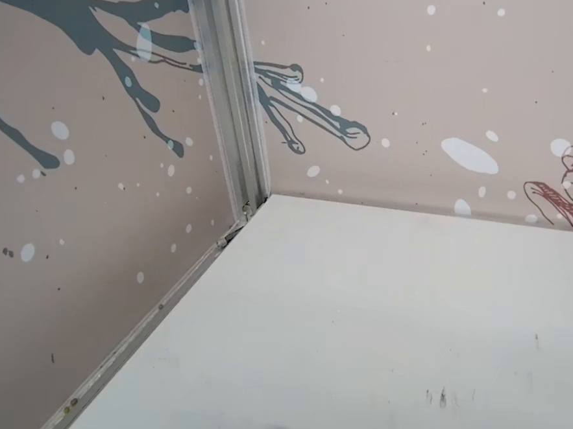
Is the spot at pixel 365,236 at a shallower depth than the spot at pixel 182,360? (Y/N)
N
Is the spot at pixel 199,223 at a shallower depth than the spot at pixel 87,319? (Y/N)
N
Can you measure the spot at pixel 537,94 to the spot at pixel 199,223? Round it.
About 15 in apart.
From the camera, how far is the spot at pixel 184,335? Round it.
Approximately 15 in.
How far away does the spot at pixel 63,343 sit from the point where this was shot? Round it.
It's about 15 in away.
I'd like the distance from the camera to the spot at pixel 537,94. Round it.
It's about 16 in away.
